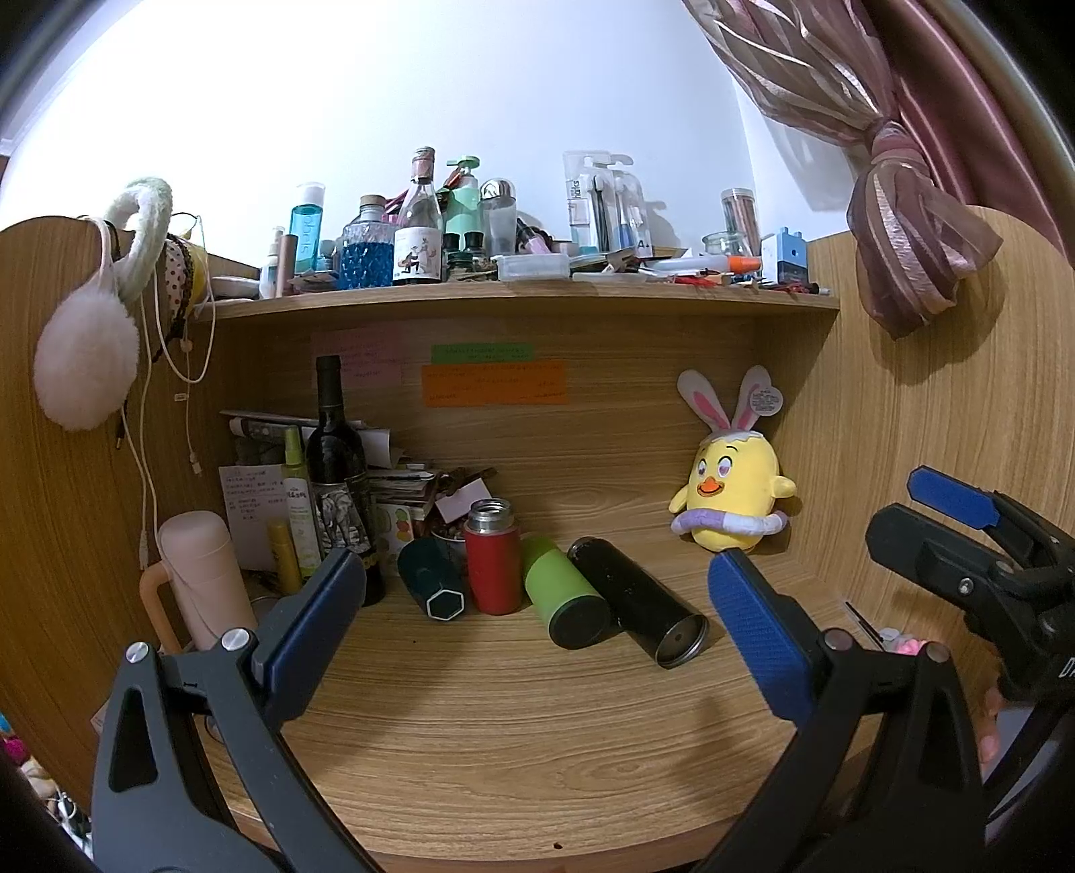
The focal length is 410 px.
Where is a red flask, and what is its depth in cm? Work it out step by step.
Location: (492, 556)
Endpoints: (466, 559), (520, 553)
Size in pixels = sqrt((520 - 466)^2 + (559 - 553)^2) = 54 px
Physical size: about 6.0 cm
Distance from the camera = focal length * physical size / size in pixels = 410 * 6.0 / 54 = 45.6 cm
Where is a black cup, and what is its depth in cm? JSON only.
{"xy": [635, 610], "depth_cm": 36.5}
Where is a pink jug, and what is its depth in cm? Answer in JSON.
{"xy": [202, 578], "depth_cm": 26.6}
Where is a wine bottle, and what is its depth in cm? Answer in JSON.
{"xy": [340, 471], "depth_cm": 41.1}
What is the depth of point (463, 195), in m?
0.468
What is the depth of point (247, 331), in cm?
47.3
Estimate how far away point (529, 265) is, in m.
0.345
